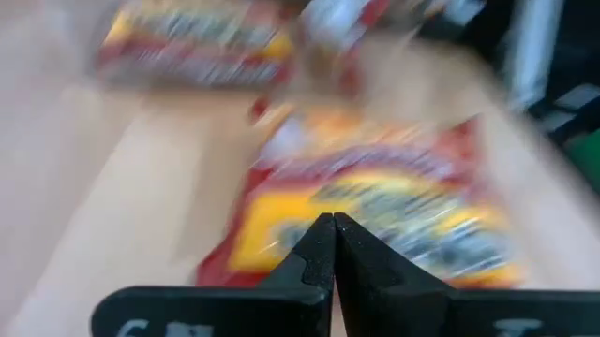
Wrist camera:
Between the surface at <414, 95> and the surface at <148, 48>, the greater distance from the camera belongs to the surface at <414, 95>.
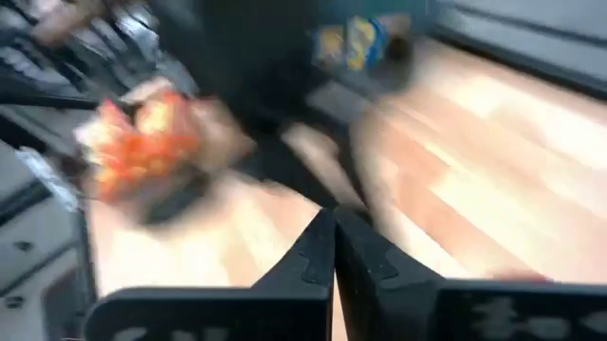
Between the surface at <384, 245> and the surface at <557, 150>, the greater distance from the camera belongs to the surface at <557, 150>.
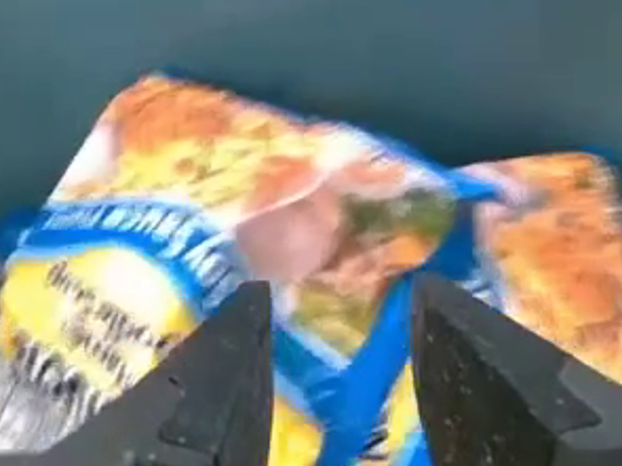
Between the surface at <159, 370> and the surface at <469, 100>, the greater distance from the camera belongs to the surface at <469, 100>.
